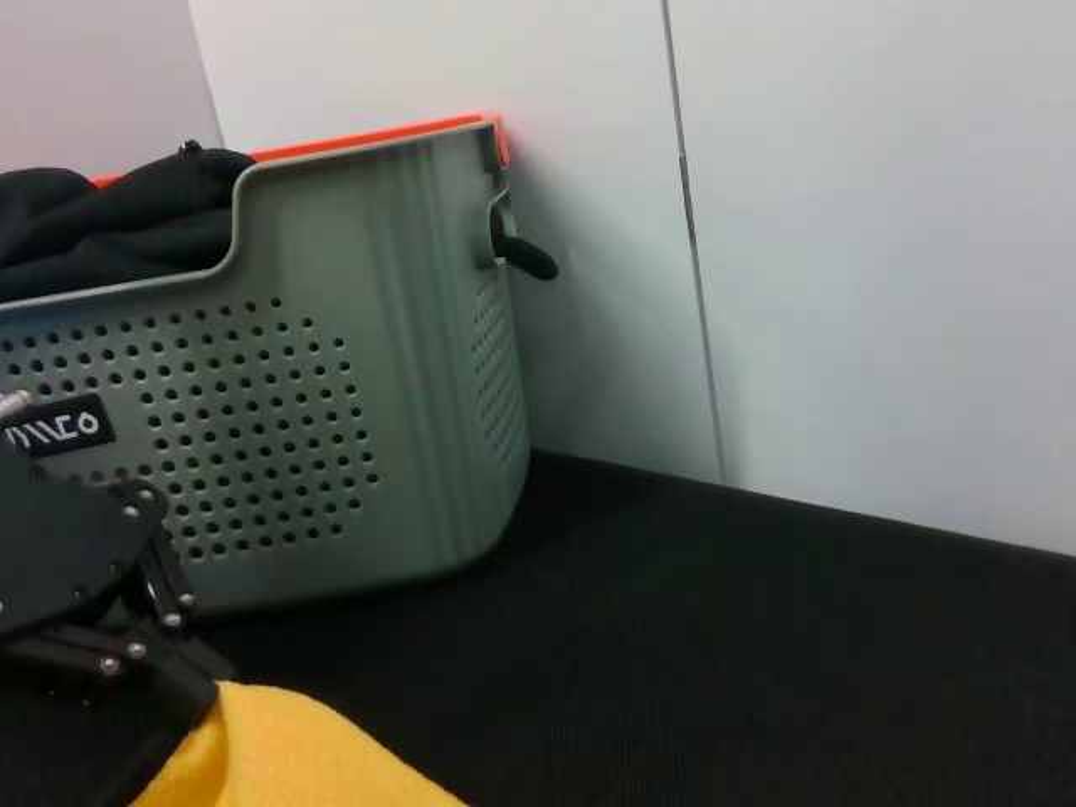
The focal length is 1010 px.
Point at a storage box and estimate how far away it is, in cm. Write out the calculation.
Pixel: (337, 421)
Opposite edges: (235, 187), (314, 596)
Size in pixels = sqrt((314 - 235)**2 + (596 - 187)**2) = 417 px
Real size ~ 18.0 cm
Distance from the camera = focal length * real size / size in pixels = 1010 * 18.0 / 417 = 43.6 cm
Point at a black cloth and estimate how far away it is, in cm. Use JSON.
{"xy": [101, 212], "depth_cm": 41.9}
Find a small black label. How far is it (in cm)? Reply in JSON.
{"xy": [52, 431], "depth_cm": 42.2}
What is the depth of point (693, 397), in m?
0.521
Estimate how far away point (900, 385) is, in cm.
43.5
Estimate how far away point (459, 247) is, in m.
0.431
